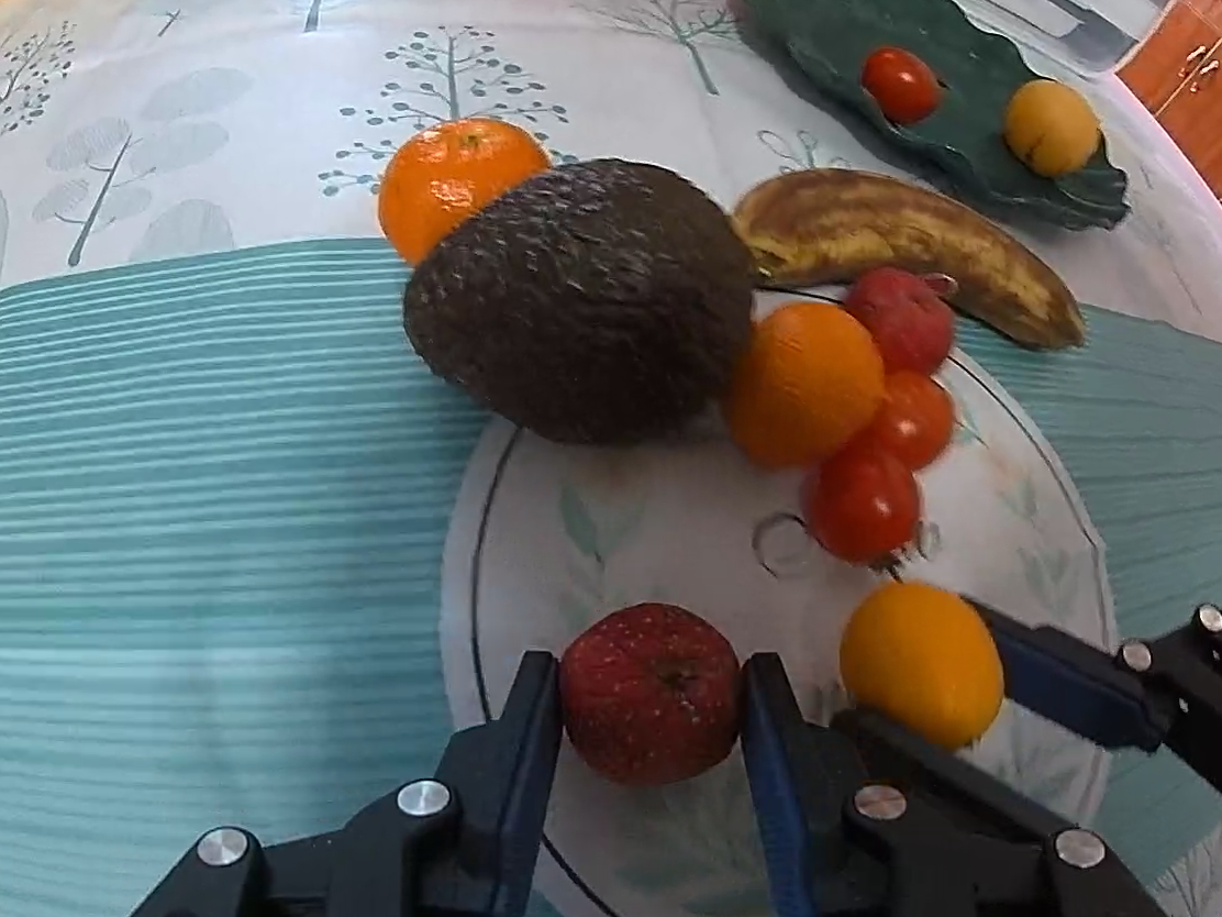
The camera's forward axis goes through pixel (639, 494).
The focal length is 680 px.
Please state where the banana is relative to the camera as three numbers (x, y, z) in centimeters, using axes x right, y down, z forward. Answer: [4.8, -7.8, 17.5]
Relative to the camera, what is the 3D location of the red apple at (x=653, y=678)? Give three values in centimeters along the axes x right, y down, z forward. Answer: [0.2, 2.8, 10.7]
